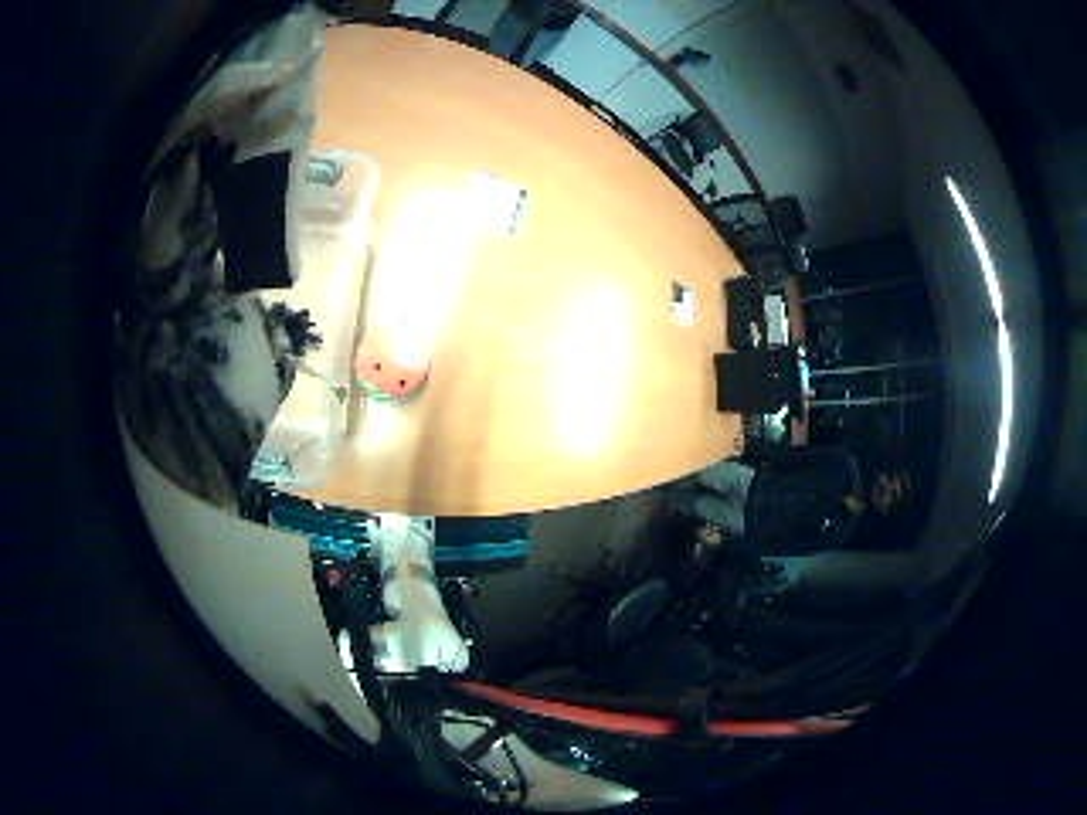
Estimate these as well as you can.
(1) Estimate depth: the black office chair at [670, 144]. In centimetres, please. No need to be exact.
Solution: About 191 cm
